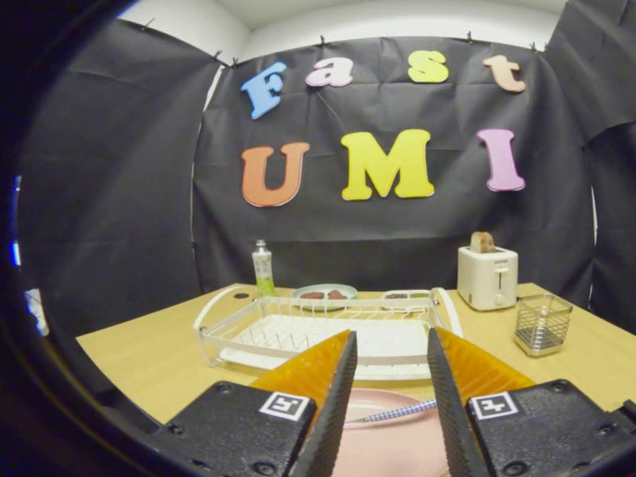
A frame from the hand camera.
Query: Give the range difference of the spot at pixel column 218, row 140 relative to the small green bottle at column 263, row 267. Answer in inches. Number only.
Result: 11.5
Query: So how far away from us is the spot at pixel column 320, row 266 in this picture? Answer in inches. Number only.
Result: 38.2
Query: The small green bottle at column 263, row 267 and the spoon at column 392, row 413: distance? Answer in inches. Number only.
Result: 25.2
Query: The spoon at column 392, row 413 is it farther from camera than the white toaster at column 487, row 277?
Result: no
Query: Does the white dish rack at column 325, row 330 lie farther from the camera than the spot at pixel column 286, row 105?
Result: no
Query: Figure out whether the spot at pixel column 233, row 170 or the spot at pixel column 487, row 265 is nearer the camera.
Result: spot at pixel column 487, row 265
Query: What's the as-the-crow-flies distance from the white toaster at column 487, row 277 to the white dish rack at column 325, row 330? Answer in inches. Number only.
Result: 15.5
